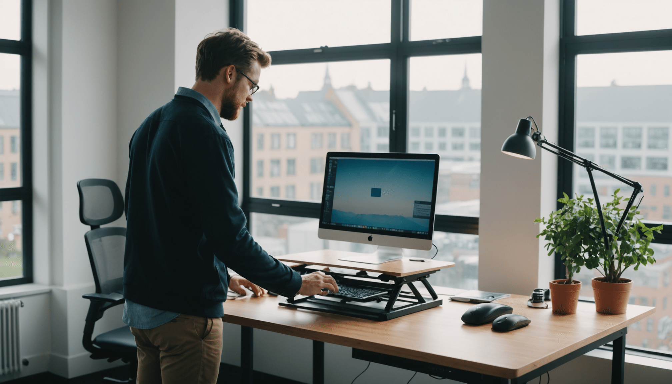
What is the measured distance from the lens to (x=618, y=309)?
6.90ft

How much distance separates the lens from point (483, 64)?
2637 millimetres

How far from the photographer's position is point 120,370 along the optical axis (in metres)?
3.75

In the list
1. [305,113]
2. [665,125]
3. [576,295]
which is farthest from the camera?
[305,113]

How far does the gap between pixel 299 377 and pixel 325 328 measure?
1598mm

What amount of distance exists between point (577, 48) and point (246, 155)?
2.09 metres

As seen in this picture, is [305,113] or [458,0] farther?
[305,113]

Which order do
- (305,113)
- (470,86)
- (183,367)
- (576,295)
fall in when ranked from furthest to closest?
1. (305,113)
2. (470,86)
3. (576,295)
4. (183,367)

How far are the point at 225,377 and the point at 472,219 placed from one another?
1.79 m

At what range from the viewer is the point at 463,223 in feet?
9.71

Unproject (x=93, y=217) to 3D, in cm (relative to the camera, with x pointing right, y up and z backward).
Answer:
(-120, -12, -293)

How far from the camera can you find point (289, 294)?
1.71m

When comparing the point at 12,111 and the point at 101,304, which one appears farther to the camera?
the point at 12,111

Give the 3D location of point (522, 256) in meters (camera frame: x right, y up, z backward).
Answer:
(0.81, -0.28, -2.57)

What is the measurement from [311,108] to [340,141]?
31 centimetres

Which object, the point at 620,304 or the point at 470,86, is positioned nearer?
the point at 620,304

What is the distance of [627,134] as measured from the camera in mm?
2570

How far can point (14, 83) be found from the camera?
3.65 meters

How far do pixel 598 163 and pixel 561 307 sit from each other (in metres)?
0.86

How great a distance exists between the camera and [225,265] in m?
1.78

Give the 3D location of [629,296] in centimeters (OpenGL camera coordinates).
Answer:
(112, -40, -227)

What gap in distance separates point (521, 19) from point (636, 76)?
1.81 ft

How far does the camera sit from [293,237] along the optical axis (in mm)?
3656
